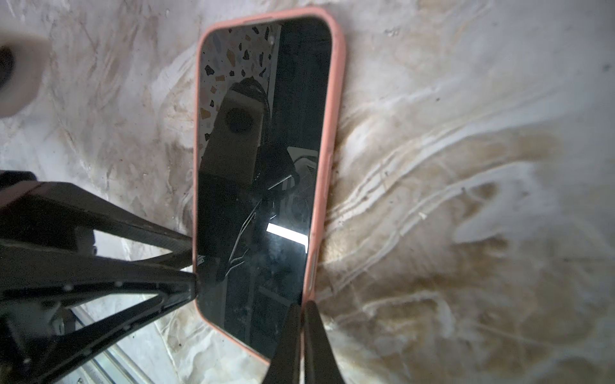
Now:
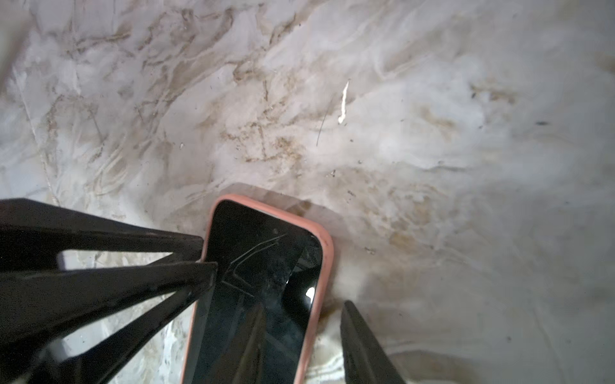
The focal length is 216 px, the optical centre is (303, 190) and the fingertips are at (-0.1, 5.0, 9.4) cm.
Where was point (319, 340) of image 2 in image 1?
[337, 173]
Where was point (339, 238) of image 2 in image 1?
[351, 35]
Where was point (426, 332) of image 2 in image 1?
[478, 106]
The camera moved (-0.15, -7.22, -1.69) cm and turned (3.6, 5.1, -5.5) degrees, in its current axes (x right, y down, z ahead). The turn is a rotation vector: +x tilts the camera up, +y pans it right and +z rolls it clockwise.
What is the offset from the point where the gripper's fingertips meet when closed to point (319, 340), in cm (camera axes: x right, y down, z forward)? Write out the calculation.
Match in image 1: (337, 173)
Lens distortion: small
Corrected for the turn = (337, 173) rotated by (-3.6, -5.1, 5.5) degrees = (318, 189)
Disparity in y = 189 - 340 = -151 px
Pixels from centre = 189 - 190 = -1 px
Depth = (focal length * move down - pixels from centre * move ahead) / disparity = (216 * (-7.22) - (-1) * (-1.69)) / (-151) = (-1559.52 - 1.69) / (-151) = -1561.21 / (-151) = 10.3 cm
Right of the camera ~ 0.8 cm
Down from the camera ~ 6.7 cm
Offset = (right, down, depth) - fingertips = (0.8, 6.7, 10.3) - (-0.1, 5.0, 9.4) = (0.9, 1.7, 0.9) cm
If I closed now, would that point be between the fingertips? no
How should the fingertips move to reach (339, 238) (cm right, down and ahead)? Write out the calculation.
Match in image 1: (351, 35)
Lens distortion: small
Corrected for the turn = (351, 35) rotated by (-3.6, -5.1, 5.5) degrees = (343, 61)
Disparity in y = 61 - 238 = -177 px
Pixels from centre = 61 - 190 = -129 px
Depth = (focal length * move down - pixels from centre * move ahead) / disparity = (216 * (-7.22) - (-129) * (-1.69)) / (-177) = (-1559.52 - 218.01) / (-177) = -1777.53 / (-177) = 10.0 cm
Right of the camera = (x - centre x) * depth / focal length = (339 - 303) * 10.0 / 216 = 1.7 cm
Down from the camera = (y - centre y) * depth / focal length = (238 - 190) * 10.0 / 216 = 2.2 cm
Offset = (right, down, depth) - fingertips = (1.7, 2.2, 10.0) - (-0.1, 5.0, 9.4) = (1.8, -2.8, 0.6) cm
If I closed now, would that point be between the fingertips? no
